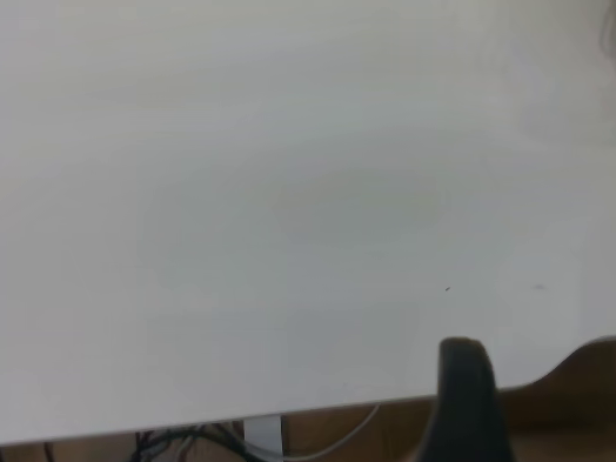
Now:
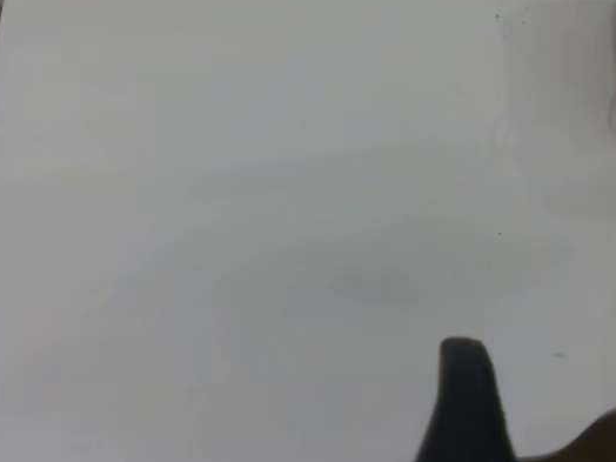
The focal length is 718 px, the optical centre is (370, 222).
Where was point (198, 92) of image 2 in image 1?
[164, 4]
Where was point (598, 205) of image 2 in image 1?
[586, 131]
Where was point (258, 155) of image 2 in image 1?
[230, 75]
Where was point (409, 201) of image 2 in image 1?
[391, 127]
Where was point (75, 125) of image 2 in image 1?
[33, 39]
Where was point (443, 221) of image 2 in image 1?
[426, 148]
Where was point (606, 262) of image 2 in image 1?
[591, 192]
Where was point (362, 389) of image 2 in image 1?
[341, 321]
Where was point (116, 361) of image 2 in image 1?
[88, 292]
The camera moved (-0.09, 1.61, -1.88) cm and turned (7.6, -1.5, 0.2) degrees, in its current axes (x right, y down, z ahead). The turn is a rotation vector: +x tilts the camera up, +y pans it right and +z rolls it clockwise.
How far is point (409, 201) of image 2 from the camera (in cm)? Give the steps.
Match in image 1: (391, 127)
Lens distortion: small
Corrected for the turn = (391, 127) rotated by (-7.6, 1.5, -0.2) degrees = (409, 223)
Shift in y = 223 - 201 = 22 px
Pixels from centre = 223 - 222 = 1 px
Depth = (focal length * move down - pixels from centre * move ahead) / shift = (718 * 1.61 - 1 * (-1.88)) / 22 = (1155.98 - (-1.88)) / 22 = 1157.86 / 22 = 52.6 cm
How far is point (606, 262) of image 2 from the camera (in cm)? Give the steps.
Match in image 1: (591, 192)
Lens distortion: small
Corrected for the turn = (591, 192) rotated by (-7.6, 1.5, -0.2) degrees = (613, 287)
Shift in y = 287 - 262 = 25 px
Pixels from centre = 287 - 222 = 65 px
Depth = (focal length * move down - pixels from centre * move ahead) / shift = (718 * 1.61 - 65 * (-1.88)) / 25 = (1155.98 - (-122.2)) / 25 = 1278.18 / 25 = 51.1 cm
